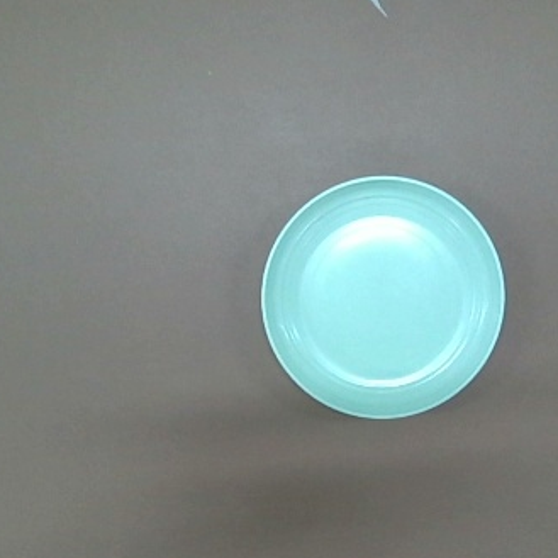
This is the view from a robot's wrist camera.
Along the camera's viewing axis, the green plate is 55 centimetres out.
For the green plate, the width is 20 centimetres.
